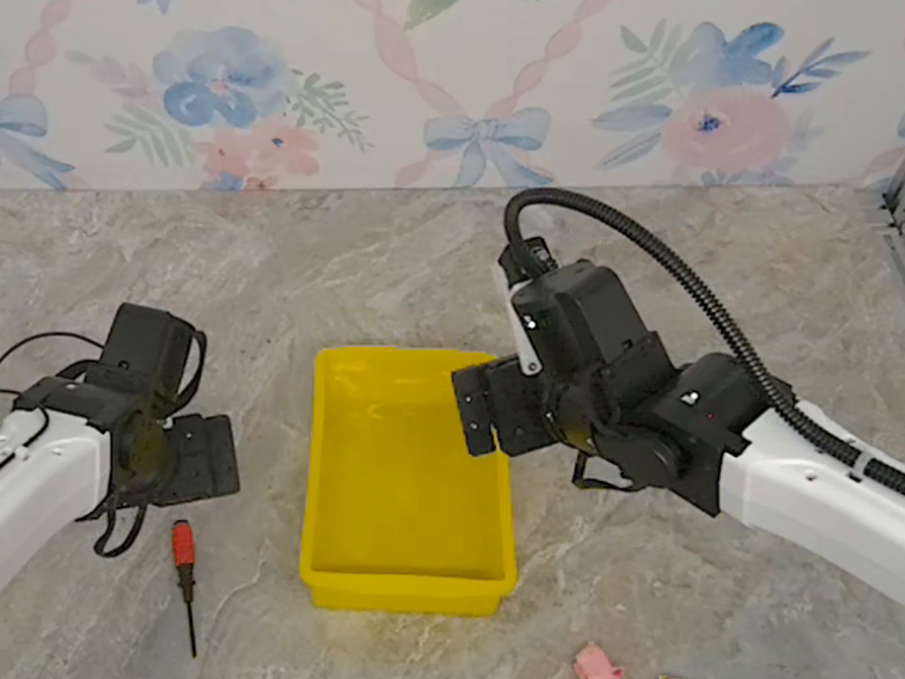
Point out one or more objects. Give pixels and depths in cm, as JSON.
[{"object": "pink pig toy", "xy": [593, 668], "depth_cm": 86.0}]
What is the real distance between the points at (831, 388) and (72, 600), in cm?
76.4
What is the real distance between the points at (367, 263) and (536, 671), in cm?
47.0
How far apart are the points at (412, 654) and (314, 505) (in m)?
0.150
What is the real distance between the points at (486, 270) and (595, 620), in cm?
40.7
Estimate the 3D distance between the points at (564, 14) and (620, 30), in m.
0.070
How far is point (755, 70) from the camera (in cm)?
112.8
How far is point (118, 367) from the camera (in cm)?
72.9
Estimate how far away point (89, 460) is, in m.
0.618
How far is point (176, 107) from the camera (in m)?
1.172
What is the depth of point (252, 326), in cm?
110.6
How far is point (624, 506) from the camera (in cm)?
98.2
